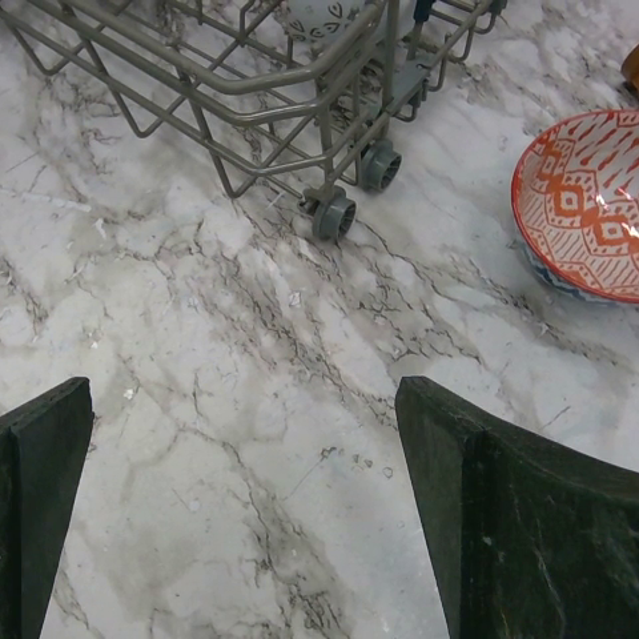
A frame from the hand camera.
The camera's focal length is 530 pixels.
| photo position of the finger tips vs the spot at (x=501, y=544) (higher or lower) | Higher |
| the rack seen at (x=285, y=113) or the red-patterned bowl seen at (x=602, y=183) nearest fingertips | The rack |
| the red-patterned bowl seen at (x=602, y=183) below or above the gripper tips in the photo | Above |
